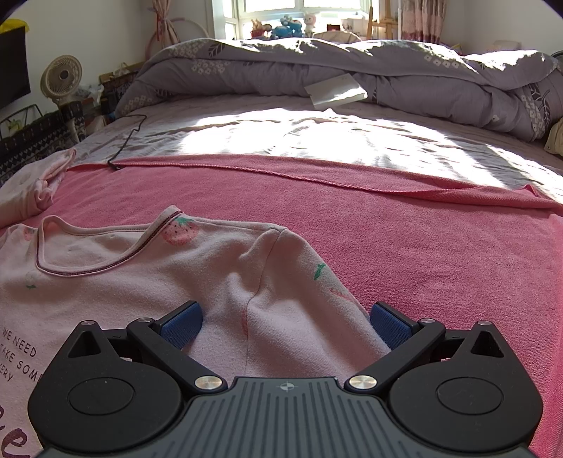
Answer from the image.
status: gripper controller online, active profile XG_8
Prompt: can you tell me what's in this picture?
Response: a black two-fingered gripper is over a pale pink garment on a bed with a pink cover, with a bunched-up grey blanket and a window behind it.

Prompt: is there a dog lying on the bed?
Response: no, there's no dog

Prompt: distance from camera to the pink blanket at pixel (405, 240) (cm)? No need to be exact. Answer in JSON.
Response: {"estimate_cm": 20}

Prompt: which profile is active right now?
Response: XG_8

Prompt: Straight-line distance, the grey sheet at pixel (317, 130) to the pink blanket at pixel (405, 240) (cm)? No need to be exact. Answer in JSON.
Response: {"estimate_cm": 31}

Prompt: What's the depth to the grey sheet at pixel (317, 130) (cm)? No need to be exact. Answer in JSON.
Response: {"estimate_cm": 44}

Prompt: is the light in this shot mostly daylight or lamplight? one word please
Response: daylight

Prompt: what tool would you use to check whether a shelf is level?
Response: a spirit level

